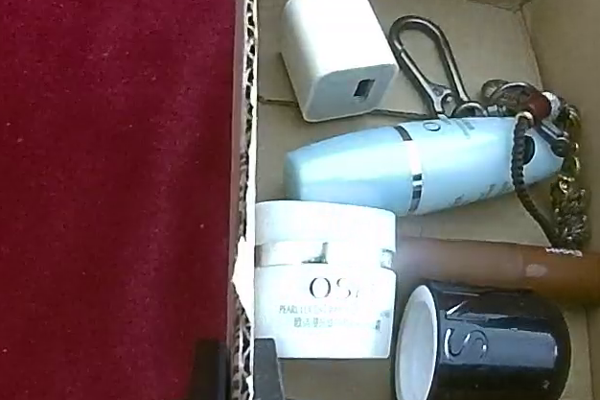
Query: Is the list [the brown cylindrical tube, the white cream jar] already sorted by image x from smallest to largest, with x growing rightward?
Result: no
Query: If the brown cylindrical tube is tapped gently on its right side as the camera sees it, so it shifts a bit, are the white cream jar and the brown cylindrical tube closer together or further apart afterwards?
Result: closer together
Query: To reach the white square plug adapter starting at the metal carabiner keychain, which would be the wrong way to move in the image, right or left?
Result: right
